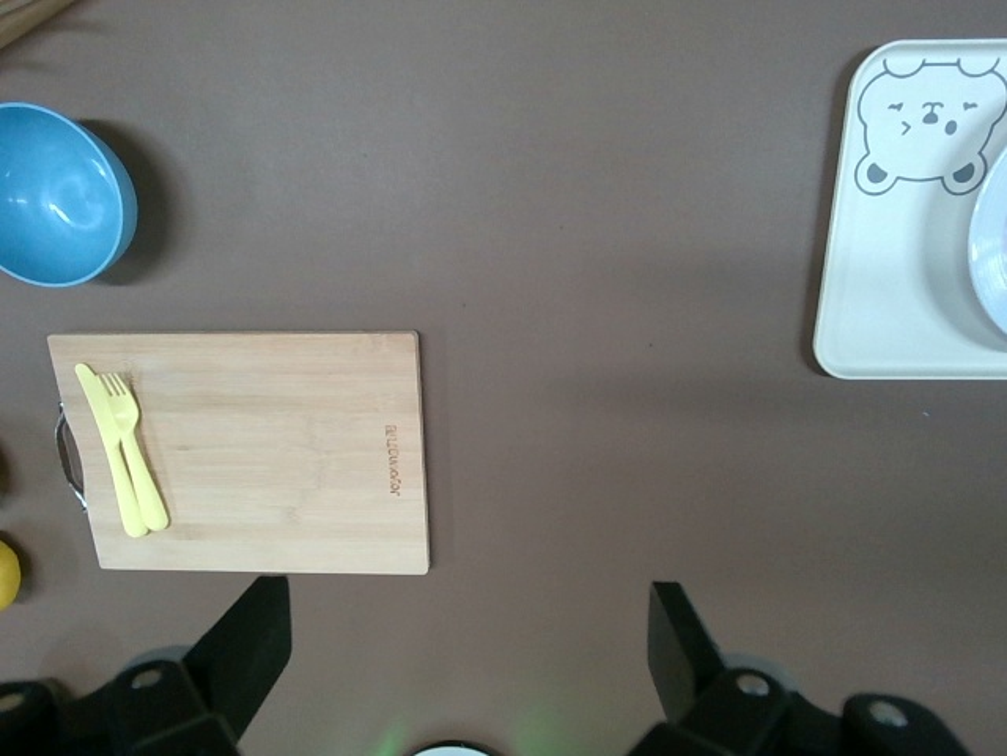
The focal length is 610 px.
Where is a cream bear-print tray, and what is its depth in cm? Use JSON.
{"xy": [924, 129], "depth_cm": 48.4}
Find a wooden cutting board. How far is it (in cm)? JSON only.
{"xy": [280, 440], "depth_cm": 55.9}
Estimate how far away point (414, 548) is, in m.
0.587
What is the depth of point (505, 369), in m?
0.549
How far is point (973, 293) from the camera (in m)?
0.517
